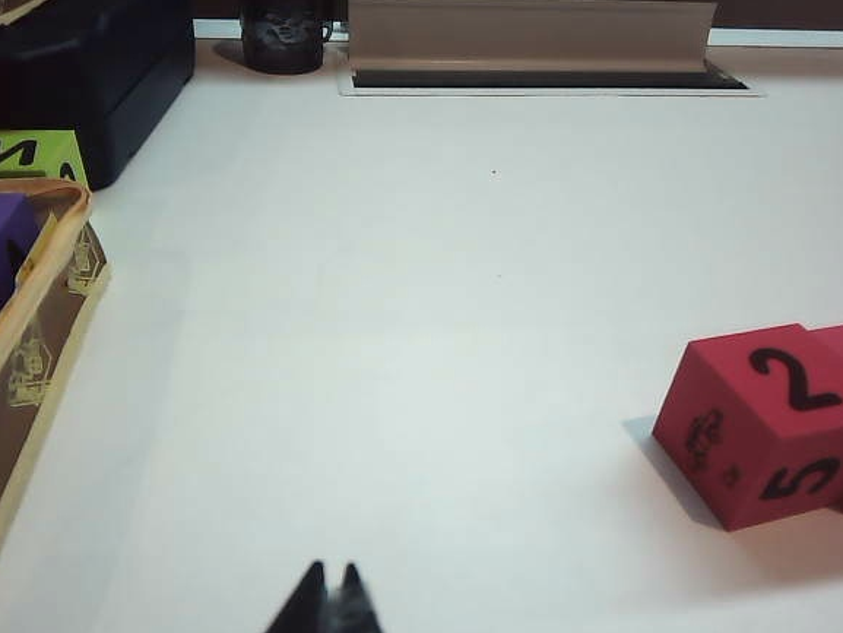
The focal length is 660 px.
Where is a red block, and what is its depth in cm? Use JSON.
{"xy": [756, 415], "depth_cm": 22.2}
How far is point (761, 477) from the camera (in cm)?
22.5
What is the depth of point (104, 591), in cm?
21.5
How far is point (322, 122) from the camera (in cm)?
52.8
